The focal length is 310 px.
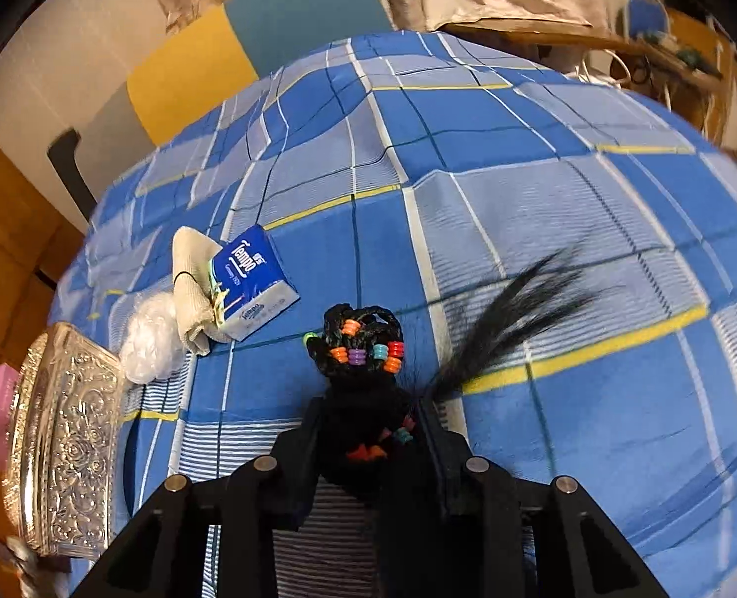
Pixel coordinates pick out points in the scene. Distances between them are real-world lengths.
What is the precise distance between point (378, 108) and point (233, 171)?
26.2 cm

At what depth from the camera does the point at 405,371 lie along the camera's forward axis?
14.4 centimetres

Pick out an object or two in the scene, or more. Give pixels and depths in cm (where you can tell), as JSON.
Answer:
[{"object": "blue plaid tablecloth", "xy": [546, 202], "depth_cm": 16.9}, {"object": "blue tissue pack", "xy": [251, 284], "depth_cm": 18.0}, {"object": "white fluffy ball", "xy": [149, 336], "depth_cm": 17.8}, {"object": "silver embossed box", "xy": [63, 440]}, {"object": "beige rolled cloth", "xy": [189, 281], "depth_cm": 18.0}]

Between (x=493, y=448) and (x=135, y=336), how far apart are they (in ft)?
0.78

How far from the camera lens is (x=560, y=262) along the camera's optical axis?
0.474 ft

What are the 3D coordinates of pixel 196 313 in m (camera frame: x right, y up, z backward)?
(-0.107, -0.007, -0.168)

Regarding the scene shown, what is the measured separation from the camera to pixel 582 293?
0.431 ft

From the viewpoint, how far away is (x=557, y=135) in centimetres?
20.4

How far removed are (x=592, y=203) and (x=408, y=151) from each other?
14.9cm

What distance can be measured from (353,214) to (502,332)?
0.451 ft

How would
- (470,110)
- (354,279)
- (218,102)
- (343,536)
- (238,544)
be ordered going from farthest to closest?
1. (218,102)
2. (470,110)
3. (354,279)
4. (343,536)
5. (238,544)

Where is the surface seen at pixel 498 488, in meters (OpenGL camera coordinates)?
(0.035, -0.049, -0.063)

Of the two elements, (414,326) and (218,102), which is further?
(218,102)

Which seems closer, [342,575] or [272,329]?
[342,575]

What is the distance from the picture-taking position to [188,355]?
196 mm

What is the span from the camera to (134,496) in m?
0.14

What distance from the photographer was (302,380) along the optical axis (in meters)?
0.16

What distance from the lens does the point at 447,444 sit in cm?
8.8
